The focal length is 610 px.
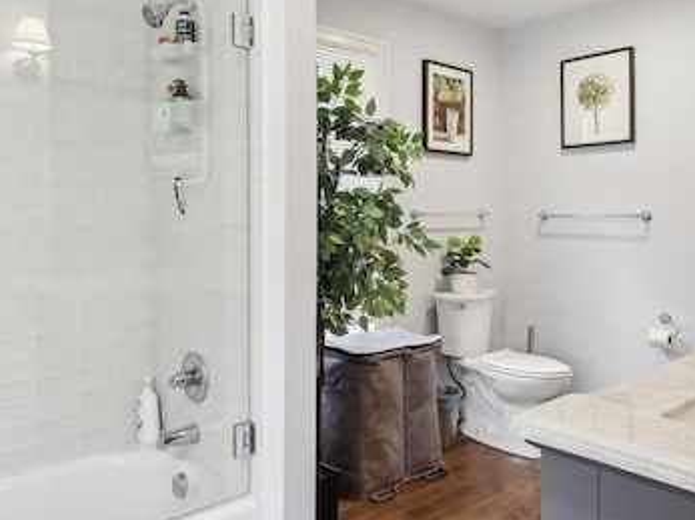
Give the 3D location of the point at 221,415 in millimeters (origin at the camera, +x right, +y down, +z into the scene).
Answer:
(-412, 502, 2043)

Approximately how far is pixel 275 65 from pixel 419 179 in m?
1.64

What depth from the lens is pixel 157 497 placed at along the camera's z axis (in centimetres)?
208

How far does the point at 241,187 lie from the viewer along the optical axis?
1941 mm

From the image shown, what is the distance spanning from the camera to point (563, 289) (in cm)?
352

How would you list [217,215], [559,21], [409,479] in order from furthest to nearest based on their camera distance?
[559,21] → [409,479] → [217,215]

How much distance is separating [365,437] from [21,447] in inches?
51.7

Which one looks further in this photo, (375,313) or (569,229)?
(569,229)

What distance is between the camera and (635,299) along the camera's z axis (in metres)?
3.23

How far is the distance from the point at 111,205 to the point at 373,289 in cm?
104

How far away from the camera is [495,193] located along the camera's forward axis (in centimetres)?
372

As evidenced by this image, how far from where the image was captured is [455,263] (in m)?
3.36

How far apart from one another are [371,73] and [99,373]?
6.27 feet

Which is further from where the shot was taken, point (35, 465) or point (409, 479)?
point (409, 479)

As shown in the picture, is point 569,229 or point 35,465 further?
point 569,229

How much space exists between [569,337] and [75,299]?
8.53ft

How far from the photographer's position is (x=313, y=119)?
1.86 metres

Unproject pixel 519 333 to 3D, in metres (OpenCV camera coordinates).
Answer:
(1.05, 0.43, 3.75)

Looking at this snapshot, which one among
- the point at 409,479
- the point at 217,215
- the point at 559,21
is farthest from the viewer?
the point at 559,21

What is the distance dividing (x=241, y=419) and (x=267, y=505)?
10.3 inches

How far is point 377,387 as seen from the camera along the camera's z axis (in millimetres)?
2668

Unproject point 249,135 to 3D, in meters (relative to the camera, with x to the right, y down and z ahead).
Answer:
(-0.31, -0.40, 1.91)

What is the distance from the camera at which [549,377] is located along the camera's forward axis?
9.96 feet
